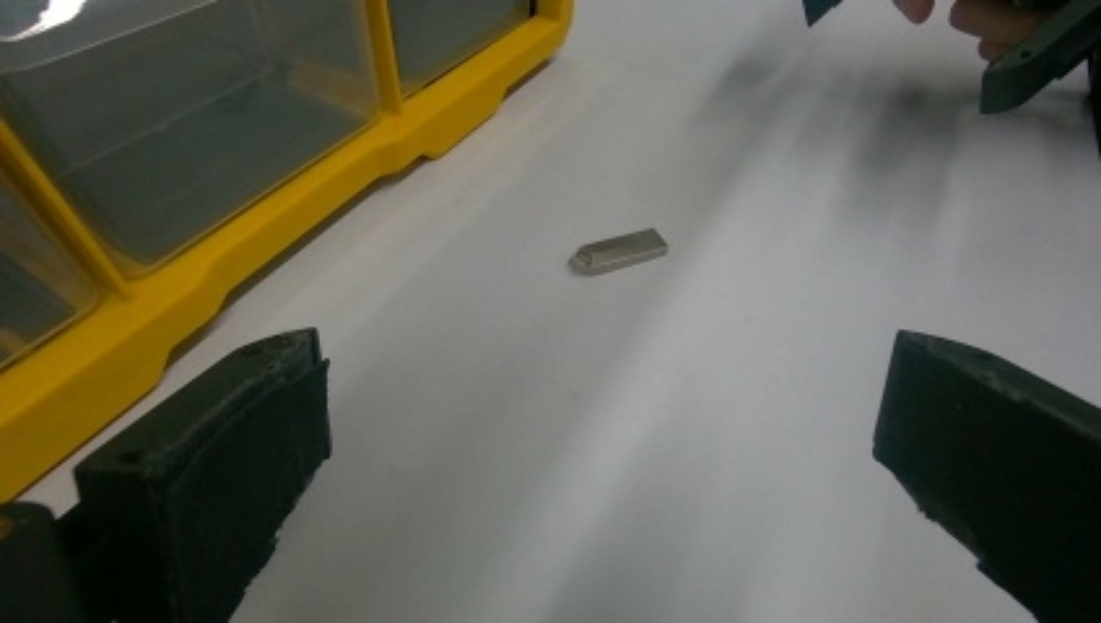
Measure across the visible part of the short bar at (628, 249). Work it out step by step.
Physical size ≈ 4.0 cm
Edges: (569, 265), (662, 241)
Apparent size = sqrt((662 - 569)^2 + (265 - 241)^2) = 96 px
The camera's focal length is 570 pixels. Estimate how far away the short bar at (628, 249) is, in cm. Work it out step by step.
Distance = focal length * physical size / apparent size = 570 * 4.0 / 96 = 23.8 cm
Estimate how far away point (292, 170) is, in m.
0.200
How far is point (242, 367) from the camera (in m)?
0.074
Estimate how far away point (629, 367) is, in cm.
19.5
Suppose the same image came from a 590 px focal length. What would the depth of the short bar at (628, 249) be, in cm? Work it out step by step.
Distance = focal length * physical size / apparent size = 590 * 4.0 / 96 = 24.6 cm
